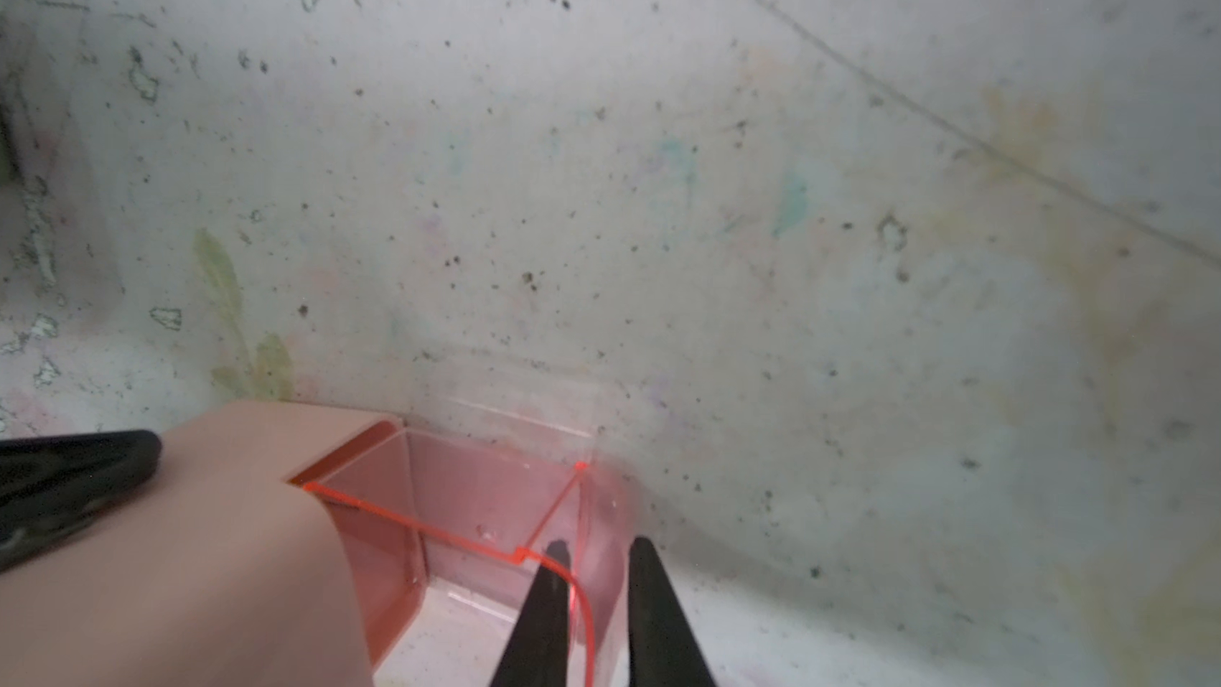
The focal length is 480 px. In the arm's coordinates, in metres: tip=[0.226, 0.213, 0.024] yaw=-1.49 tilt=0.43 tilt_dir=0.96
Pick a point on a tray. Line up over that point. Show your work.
Tray: pixel (492, 501)
Spot straight below the gripper: (615, 527)
Offset right in the picture ≈ -0.031 m
Offset up in the picture ≈ 0.000 m
Picture right, in the arm's axes = (cos(yaw), sin(yaw)) = (cos(-1.49), sin(-1.49)) = (0.081, -0.997)
Picture up, in the arm's axes = (-sin(yaw), cos(yaw)) = (0.997, 0.081)
Move = offset right × picture right + offset up × picture up = -0.031 × (0.081, -0.997) + 0.000 × (0.997, 0.081) = (-0.003, 0.031) m
Goal = tip + move = (0.226, 0.213) + (-0.003, 0.031) = (0.223, 0.244) m
Distance to move = √((-0.003)² + 0.031²) = 0.031 m
Lined up already (within 0.02 m)? 0.031 ≥ 0.02, so no
